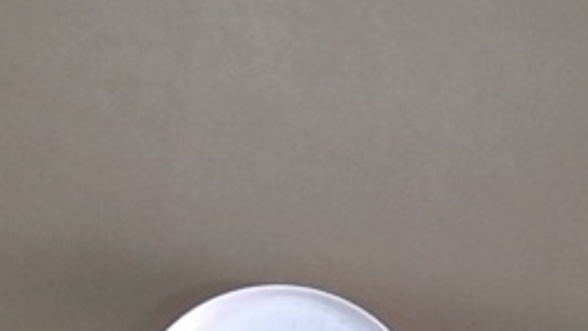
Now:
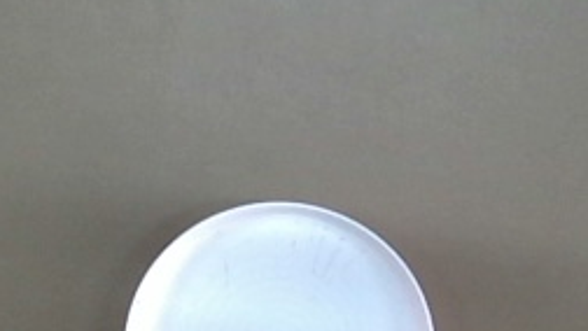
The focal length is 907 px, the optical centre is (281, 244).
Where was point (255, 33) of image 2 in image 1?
[260, 119]
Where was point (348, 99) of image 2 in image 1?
[350, 184]
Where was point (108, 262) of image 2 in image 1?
out of view
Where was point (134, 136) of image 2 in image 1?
[138, 217]
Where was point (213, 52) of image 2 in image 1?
[218, 136]
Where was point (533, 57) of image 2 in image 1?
[530, 146]
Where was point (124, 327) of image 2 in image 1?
out of view
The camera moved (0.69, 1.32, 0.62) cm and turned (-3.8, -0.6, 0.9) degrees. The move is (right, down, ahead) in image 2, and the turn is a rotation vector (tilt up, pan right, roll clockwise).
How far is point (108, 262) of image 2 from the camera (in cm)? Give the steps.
In image 1: out of view, so can't triangulate
Depth ≈ 55.0 cm
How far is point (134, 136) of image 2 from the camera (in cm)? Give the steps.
In image 1: (138, 217)
Lens distortion: small
Corrected for the turn = (138, 217) rotated by (3.8, 0.6, -0.9) degrees = (146, 159)
Disparity in y = 159 - 136 = 23 px
Pixels from centre = 159 - 244 = -85 px
Depth = (focal length * move down - pixels from centre * move ahead) / disparity = (907 * 1.32 - (-85) * 0.62) / 23 = (1197.24 - (-52.7)) / 23 = 1249.94 / 23 = 54.3 cm
